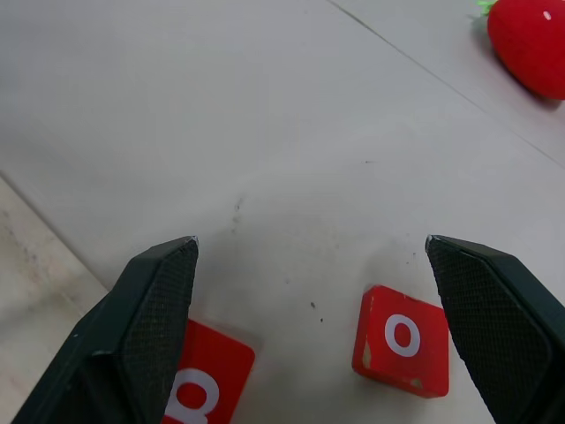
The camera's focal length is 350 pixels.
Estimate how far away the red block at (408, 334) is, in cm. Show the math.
Real size ≈ 3.0 cm
Edge pixels: (391, 384), (420, 301)
Size in the image = √((420 - 391)² + (384 - 301)²) = 88 px
Depth = focal length × real size / size in the image = 350 × 3.0 / 88 = 11.9 cm
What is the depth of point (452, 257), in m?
0.088
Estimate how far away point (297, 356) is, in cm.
11.1
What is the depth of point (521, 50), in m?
0.247
